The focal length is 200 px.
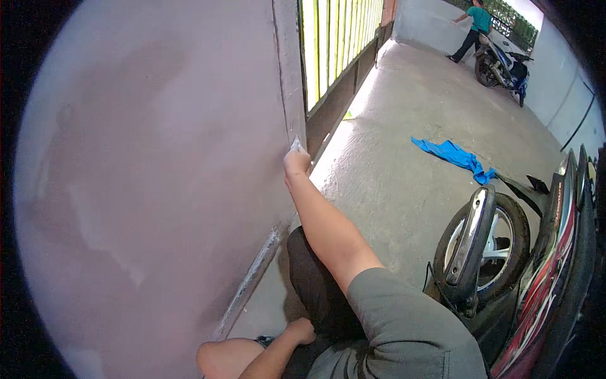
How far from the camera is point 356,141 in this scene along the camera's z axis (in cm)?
108.4

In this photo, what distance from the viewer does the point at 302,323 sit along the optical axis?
42.7 cm

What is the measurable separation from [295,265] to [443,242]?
0.739 meters

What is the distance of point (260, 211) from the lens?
0.573 m

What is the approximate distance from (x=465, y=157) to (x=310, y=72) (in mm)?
1187

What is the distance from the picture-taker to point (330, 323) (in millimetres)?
371

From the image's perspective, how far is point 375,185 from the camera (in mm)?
939

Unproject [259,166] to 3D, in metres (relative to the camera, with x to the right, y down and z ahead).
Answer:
(-0.131, -0.063, 0.459)

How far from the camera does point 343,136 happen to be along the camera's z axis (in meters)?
1.096

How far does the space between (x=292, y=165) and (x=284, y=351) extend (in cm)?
44.5

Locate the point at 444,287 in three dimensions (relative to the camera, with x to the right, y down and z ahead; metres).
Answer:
(0.401, 0.293, 0.443)

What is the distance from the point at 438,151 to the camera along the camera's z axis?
1.052 meters

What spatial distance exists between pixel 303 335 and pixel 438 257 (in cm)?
70.1

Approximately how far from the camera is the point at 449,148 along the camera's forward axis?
3.532ft

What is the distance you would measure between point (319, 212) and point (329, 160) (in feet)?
2.140

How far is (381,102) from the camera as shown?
126.7 centimetres

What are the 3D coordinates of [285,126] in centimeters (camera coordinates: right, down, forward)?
(-6.9, -16.5, 46.5)

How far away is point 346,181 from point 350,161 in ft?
0.431
